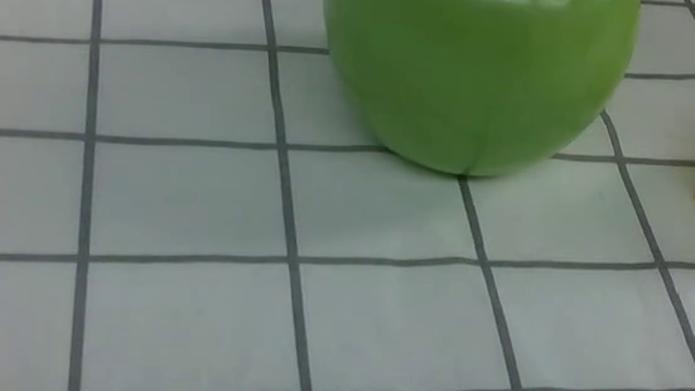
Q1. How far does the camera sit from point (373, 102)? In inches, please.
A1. 11.4 in

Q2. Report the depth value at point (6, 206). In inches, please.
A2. 10.8 in

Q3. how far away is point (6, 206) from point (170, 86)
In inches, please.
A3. 2.4 in

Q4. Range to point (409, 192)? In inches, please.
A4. 11.8 in

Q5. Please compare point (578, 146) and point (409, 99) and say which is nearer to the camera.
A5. Point (409, 99)

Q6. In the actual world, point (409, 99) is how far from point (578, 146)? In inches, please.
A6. 2.7 in

